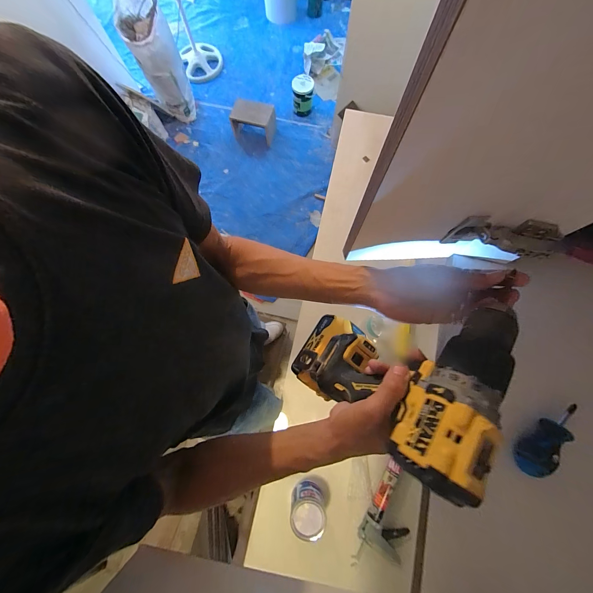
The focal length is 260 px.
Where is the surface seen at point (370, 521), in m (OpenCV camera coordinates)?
(0.230, 0.694, 0.816)

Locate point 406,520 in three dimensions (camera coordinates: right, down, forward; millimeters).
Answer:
(359, 728, 859)

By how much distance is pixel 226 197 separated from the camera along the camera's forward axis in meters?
2.101

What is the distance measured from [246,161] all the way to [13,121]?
2339 mm

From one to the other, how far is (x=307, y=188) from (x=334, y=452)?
2132 mm

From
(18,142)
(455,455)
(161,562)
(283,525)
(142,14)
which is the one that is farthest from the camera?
(142,14)

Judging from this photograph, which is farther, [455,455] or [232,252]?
[232,252]

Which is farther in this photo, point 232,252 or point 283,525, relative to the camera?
point 283,525

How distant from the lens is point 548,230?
0.933ft

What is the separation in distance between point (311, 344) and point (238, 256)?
0.170 m

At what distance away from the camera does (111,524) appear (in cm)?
22.2

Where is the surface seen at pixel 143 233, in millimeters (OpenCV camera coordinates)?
(-111, -46, 193)

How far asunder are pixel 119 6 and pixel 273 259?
2667 millimetres

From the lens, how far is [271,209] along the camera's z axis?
2116 millimetres

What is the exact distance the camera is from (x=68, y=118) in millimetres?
161

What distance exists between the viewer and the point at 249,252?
1.261 feet

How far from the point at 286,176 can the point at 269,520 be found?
221.2cm

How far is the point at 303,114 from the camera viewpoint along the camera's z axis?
2.346 meters

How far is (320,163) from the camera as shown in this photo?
7.123 feet

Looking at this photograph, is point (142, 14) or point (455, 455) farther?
point (142, 14)

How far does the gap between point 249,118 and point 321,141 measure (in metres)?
0.611

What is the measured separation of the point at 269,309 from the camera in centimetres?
194.6

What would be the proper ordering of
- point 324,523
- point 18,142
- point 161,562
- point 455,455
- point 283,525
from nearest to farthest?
1. point 18,142
2. point 455,455
3. point 161,562
4. point 324,523
5. point 283,525
